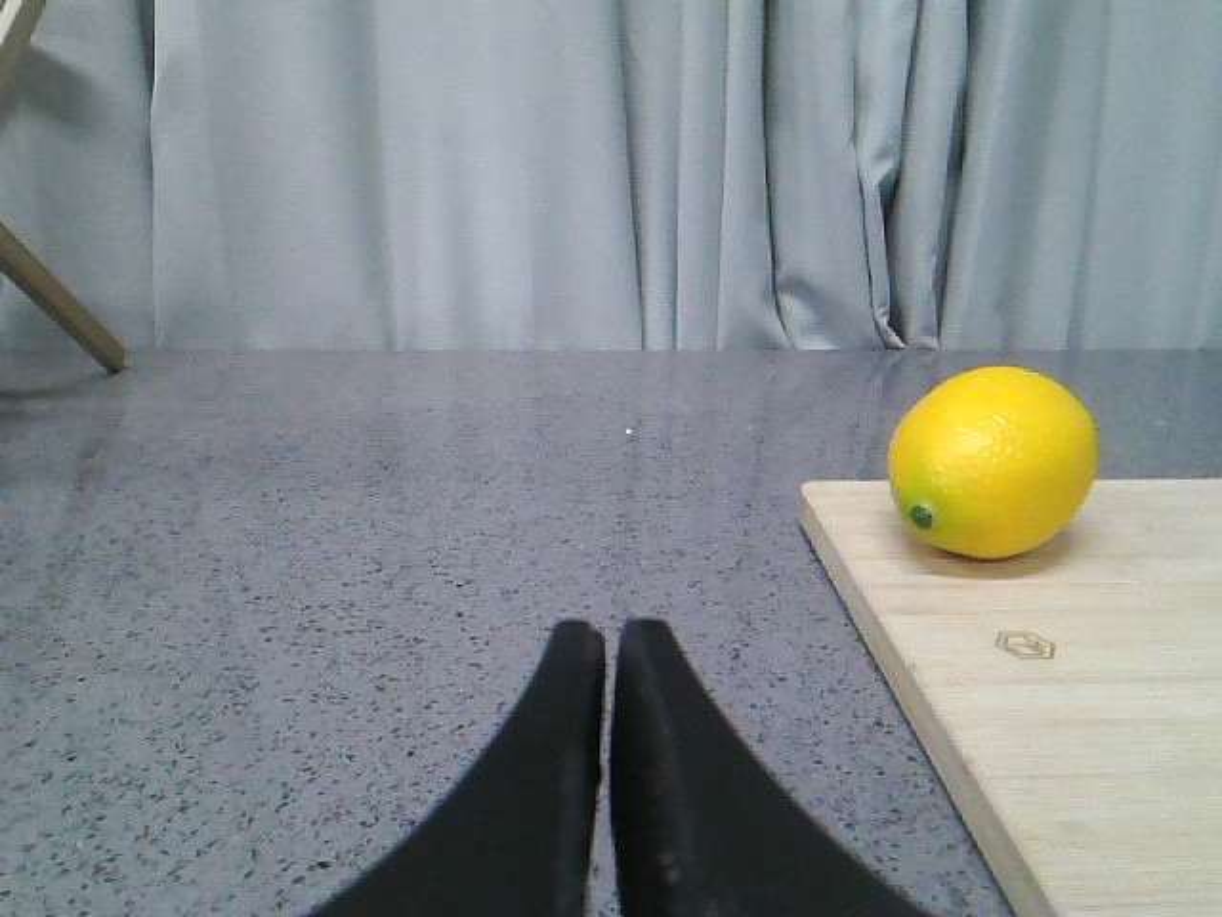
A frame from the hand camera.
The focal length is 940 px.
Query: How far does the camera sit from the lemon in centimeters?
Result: Roughly 32.2 centimetres.
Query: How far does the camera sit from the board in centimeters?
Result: Roughly 25.7 centimetres.
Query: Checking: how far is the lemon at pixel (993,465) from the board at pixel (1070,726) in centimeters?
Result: The distance is about 9.4 centimetres.
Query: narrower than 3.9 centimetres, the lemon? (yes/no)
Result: No
